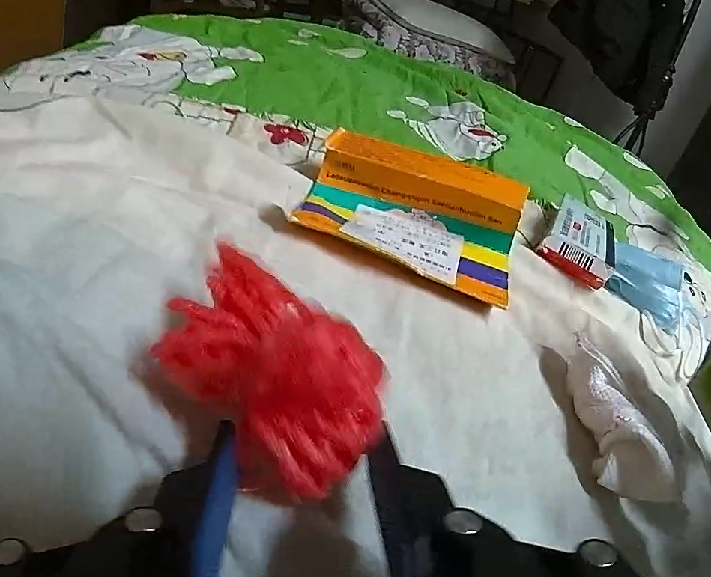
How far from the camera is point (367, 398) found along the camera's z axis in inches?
4.28

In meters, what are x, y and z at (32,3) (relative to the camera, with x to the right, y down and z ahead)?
(-0.521, -0.501, 0.524)

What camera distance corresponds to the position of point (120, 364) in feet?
0.423

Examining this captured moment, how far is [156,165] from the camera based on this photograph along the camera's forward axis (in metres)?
0.213

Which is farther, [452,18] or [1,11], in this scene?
[452,18]

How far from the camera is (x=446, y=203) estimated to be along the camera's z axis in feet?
0.714

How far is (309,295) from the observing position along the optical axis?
0.597 ft

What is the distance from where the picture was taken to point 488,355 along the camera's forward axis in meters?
0.188

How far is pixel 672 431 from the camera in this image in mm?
191

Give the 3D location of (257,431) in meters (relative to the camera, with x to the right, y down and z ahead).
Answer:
(-0.023, 0.033, 0.103)

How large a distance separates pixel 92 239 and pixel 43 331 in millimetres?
53

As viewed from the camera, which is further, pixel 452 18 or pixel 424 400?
pixel 452 18

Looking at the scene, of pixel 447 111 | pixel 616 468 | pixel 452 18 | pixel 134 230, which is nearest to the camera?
pixel 616 468

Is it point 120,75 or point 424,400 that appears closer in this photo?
point 424,400

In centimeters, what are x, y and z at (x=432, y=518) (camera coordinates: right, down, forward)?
(1.5, 4.3, 7.9)

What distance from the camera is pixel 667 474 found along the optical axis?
13.6 centimetres

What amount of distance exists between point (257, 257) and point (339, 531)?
4.51 inches

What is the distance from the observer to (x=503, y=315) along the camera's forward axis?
0.211 metres

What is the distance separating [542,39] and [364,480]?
2.548 meters

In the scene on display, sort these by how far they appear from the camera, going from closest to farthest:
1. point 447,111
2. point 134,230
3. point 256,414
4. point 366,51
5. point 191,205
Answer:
point 256,414 → point 134,230 → point 191,205 → point 447,111 → point 366,51

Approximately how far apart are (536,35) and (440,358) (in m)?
2.512

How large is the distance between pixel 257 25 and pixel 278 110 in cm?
34.7
